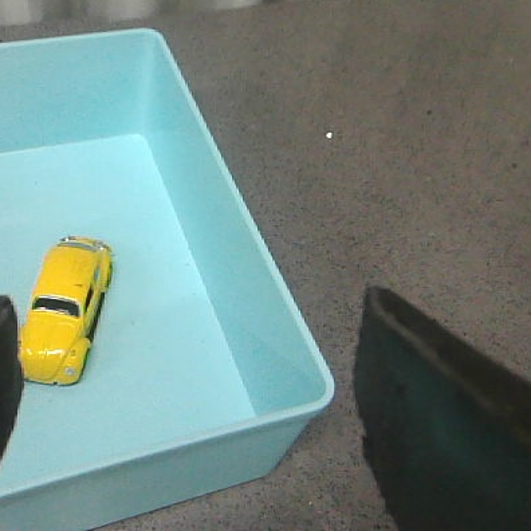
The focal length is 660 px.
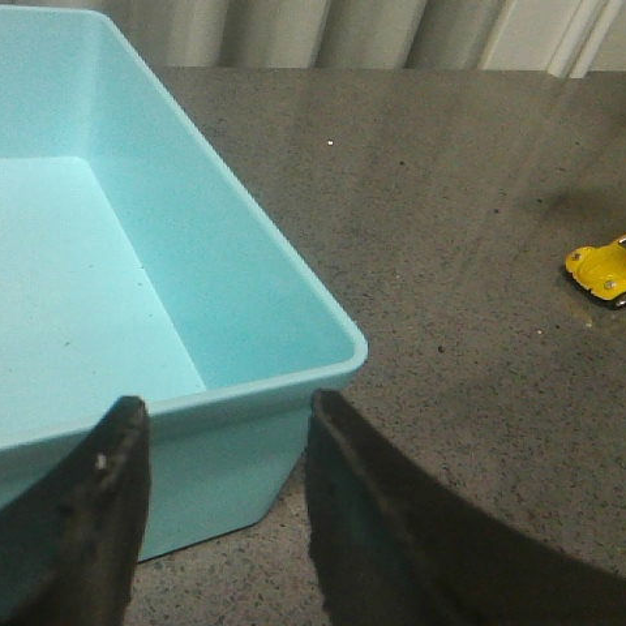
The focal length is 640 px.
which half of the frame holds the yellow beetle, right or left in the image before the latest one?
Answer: left
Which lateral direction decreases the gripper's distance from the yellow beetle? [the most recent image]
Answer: right
